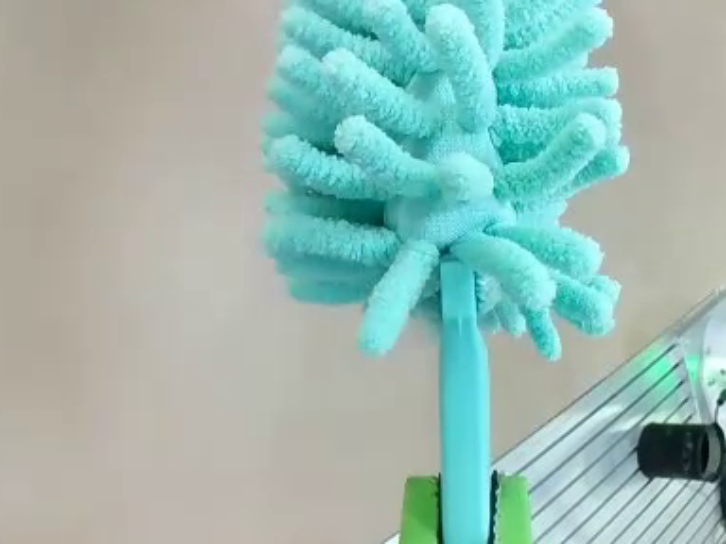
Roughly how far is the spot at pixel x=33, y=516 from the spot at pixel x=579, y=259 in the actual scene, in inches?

Approximately 13.0 inches

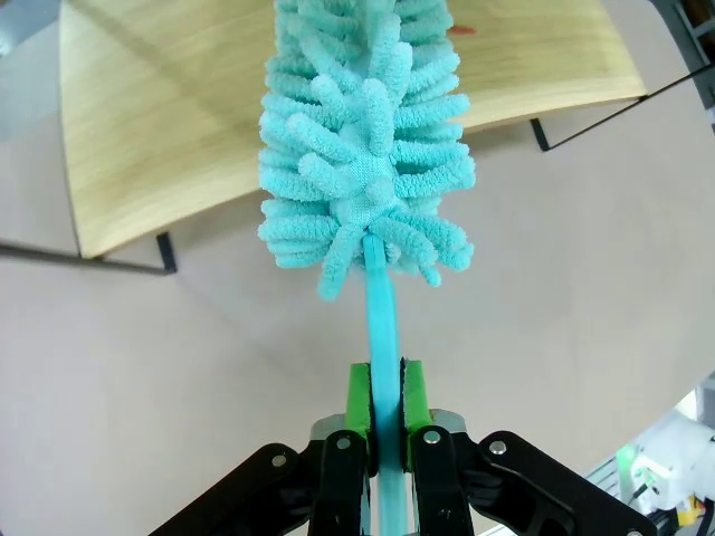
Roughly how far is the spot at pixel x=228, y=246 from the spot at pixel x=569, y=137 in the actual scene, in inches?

Approximately 15.2 inches

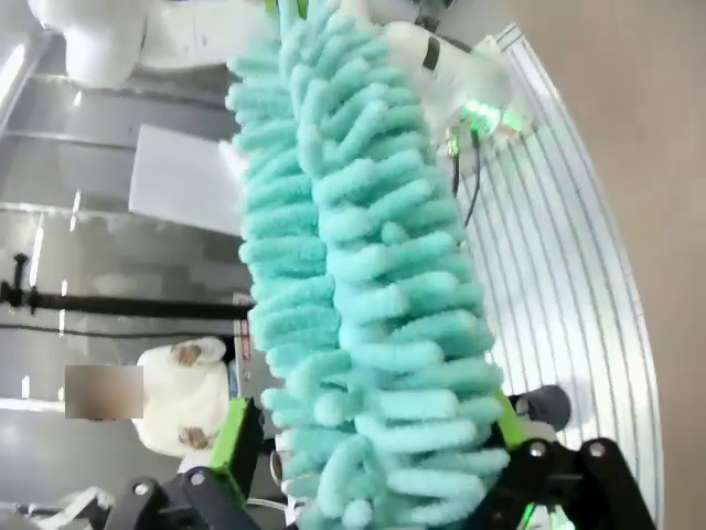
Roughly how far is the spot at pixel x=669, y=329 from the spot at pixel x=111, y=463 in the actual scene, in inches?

Approximately 96.5 inches

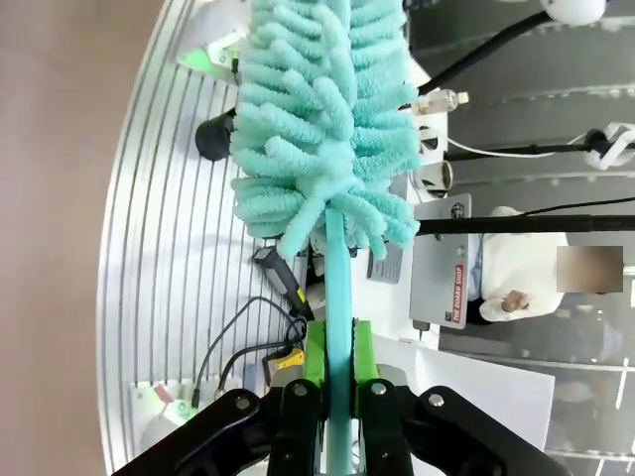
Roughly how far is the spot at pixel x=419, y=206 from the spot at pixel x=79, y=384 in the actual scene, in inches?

Approximately 37.4 inches

